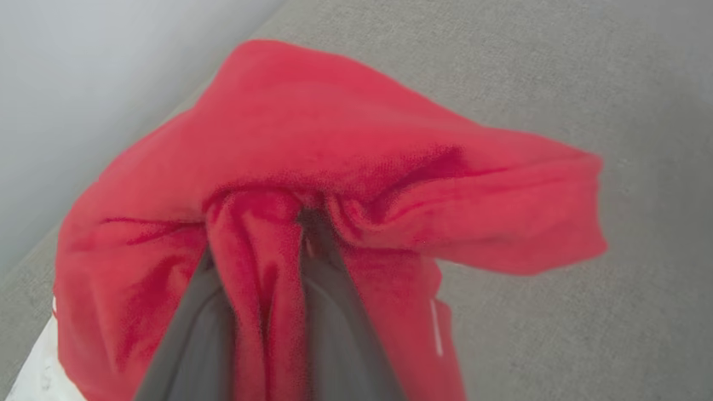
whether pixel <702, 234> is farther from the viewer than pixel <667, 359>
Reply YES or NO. YES
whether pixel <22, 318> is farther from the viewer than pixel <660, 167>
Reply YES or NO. NO
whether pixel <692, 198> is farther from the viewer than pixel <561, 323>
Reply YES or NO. YES
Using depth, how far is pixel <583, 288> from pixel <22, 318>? approx. 36.5 cm
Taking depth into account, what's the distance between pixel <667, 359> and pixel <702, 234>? approx. 9.9 cm
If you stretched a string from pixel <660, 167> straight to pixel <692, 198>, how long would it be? approx. 3.0 cm
